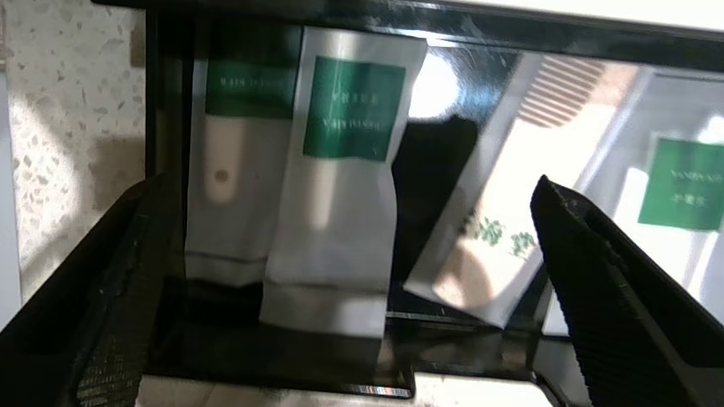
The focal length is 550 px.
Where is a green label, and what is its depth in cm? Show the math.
Position in the image: (696, 168)
Edge pixels: (689, 229), (700, 143)
Size in the image = sqrt((700 - 689)^2 + (229 - 143)^2) = 87 px
Real size ≈ 2.7 cm
Depth = focal length * real size / size in the image = 550 * 2.7 / 87 = 17.1 cm
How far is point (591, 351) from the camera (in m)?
0.102
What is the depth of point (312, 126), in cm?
16.8
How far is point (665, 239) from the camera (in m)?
0.176
